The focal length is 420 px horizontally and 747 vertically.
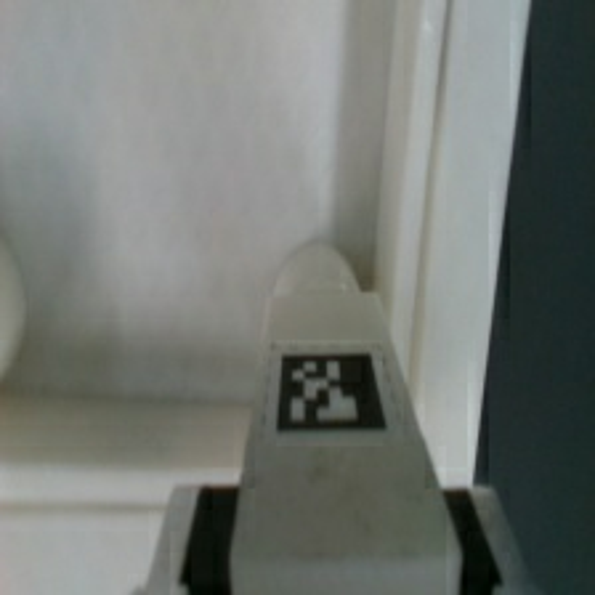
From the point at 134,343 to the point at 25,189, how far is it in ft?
0.14

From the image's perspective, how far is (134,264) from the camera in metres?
0.14

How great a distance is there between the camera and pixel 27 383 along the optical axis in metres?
0.15

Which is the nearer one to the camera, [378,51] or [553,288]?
[378,51]

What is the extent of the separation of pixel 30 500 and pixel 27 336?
0.03 m

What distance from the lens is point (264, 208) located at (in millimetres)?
143

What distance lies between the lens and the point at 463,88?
11.5cm

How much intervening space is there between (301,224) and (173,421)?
0.192 feet

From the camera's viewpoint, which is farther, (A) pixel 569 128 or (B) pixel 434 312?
(A) pixel 569 128

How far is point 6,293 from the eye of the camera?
140 millimetres

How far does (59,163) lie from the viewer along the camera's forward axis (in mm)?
136

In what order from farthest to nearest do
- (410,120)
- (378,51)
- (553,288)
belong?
1. (553,288)
2. (378,51)
3. (410,120)

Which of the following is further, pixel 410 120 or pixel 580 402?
pixel 580 402

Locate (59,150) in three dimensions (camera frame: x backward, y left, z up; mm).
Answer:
(-135, 78, 26)

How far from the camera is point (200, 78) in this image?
134mm

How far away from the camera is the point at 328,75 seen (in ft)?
0.45

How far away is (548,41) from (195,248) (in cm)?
12.7

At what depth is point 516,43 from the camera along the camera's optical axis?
11.4 cm

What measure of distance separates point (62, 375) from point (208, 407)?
0.168ft

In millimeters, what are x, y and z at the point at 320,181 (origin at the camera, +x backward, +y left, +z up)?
(-143, -6, 21)

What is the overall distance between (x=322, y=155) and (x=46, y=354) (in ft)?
0.34

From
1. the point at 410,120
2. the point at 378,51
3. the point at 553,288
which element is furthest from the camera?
the point at 553,288

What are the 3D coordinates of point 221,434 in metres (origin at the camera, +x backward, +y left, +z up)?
(-0.142, 0.027, -0.027)
